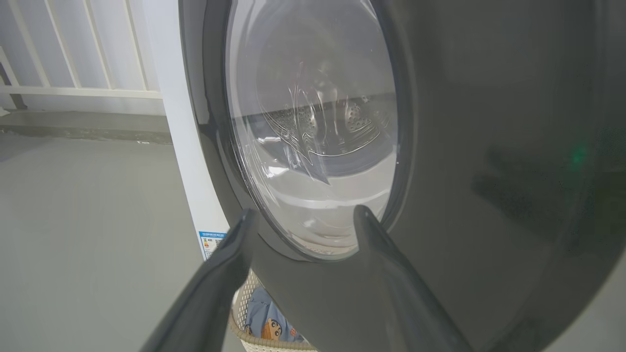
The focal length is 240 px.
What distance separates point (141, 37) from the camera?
1.087 m

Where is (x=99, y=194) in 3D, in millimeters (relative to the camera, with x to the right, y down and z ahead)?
(-761, 90, 856)

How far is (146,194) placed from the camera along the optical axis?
875mm

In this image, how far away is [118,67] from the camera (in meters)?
1.146

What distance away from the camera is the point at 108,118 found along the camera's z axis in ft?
4.170

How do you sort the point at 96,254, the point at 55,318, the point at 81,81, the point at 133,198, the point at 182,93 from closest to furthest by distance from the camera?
the point at 182,93 → the point at 55,318 → the point at 96,254 → the point at 133,198 → the point at 81,81

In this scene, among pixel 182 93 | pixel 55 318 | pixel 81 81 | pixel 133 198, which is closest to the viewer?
pixel 182 93

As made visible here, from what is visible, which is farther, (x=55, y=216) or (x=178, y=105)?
(x=55, y=216)

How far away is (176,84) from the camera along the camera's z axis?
1.320 ft

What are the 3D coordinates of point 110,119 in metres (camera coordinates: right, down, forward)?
(-1.072, -0.273, 1.273)

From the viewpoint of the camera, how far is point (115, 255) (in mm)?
648

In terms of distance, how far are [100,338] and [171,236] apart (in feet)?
0.943

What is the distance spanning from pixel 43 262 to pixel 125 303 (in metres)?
0.302

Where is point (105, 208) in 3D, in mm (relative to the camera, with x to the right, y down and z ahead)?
(-691, 129, 803)

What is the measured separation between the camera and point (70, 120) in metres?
1.231

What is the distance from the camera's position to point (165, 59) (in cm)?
38.3

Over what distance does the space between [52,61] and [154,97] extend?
47.4 centimetres

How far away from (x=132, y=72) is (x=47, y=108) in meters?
0.582

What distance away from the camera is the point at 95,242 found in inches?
26.78

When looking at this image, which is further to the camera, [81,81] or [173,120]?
[81,81]

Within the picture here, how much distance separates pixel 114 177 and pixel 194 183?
2.291 feet

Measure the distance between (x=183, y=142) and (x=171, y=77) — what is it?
118 mm

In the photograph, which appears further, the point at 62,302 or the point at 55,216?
the point at 55,216
